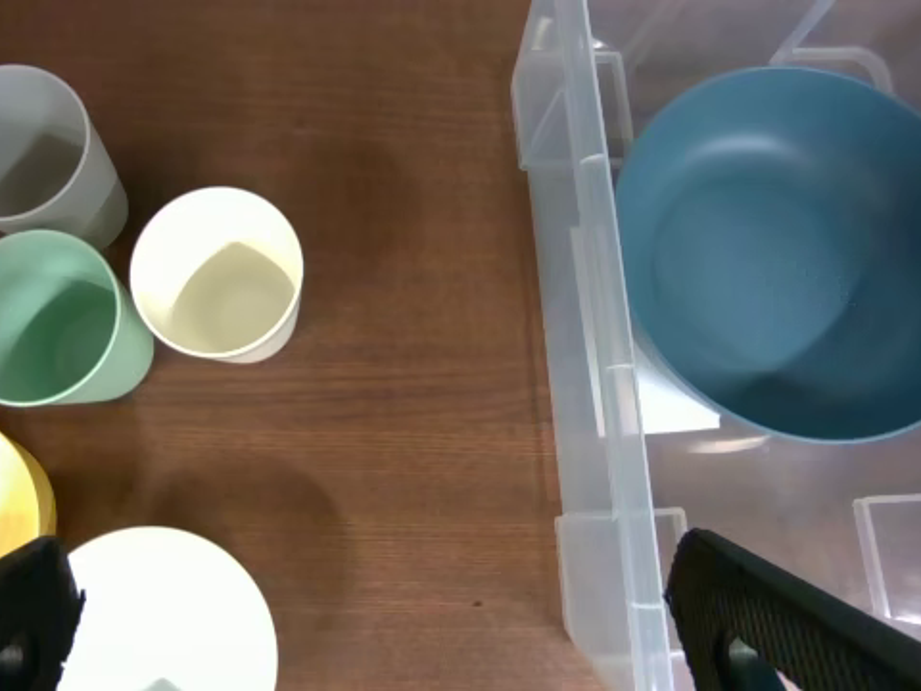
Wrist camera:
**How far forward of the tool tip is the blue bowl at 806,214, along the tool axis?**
Around 30.7 centimetres.

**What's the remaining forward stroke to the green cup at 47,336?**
Around 23.1 centimetres.

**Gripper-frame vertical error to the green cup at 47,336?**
Down by 6.9 centimetres.

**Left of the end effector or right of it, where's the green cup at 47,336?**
Left.

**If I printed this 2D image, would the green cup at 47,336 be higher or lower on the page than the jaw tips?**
Higher.

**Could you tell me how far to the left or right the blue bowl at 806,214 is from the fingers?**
Right by 26.1 centimetres.

